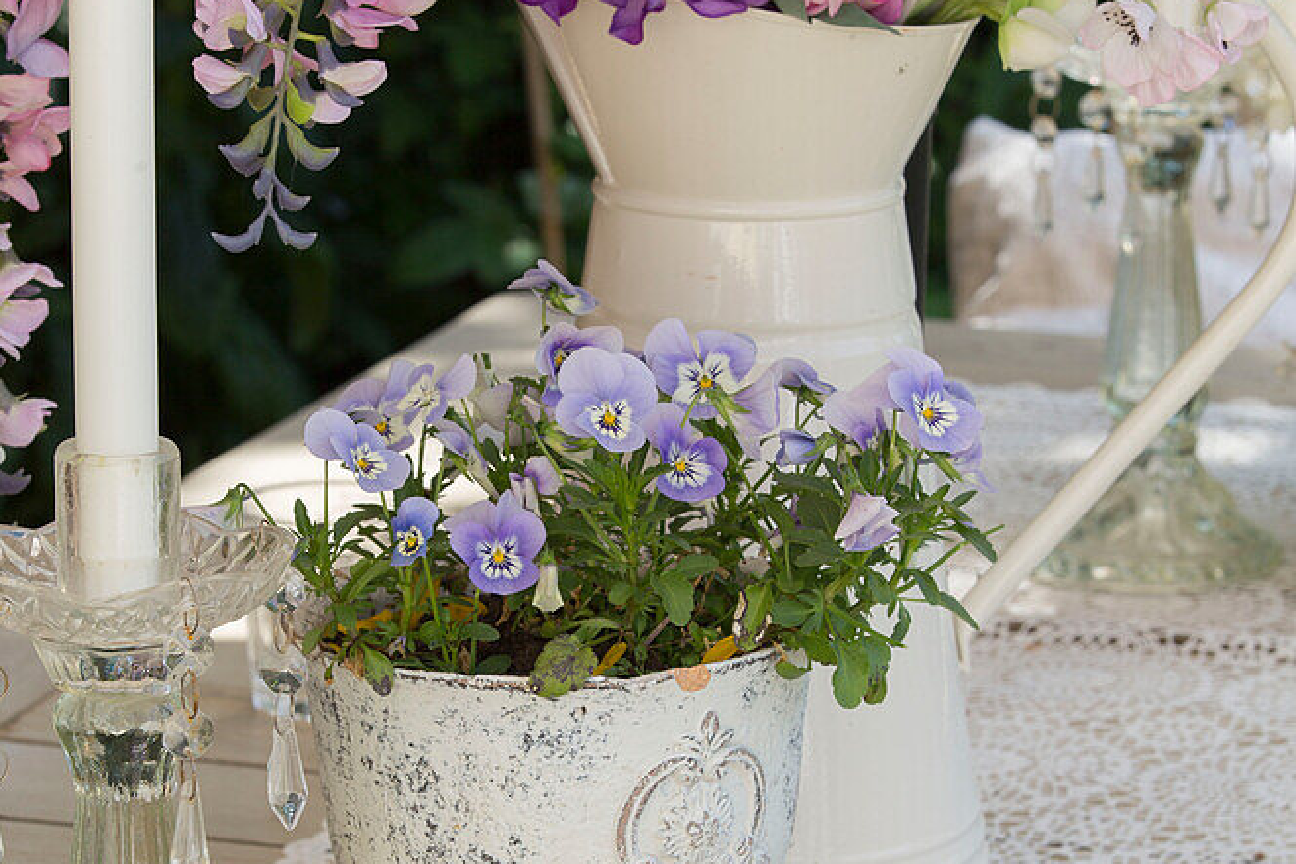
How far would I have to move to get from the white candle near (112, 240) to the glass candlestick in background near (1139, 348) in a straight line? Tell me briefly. Best guess: 0.82 meters.
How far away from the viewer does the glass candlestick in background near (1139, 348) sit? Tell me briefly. Roughly 1.74 meters from the viewpoint.
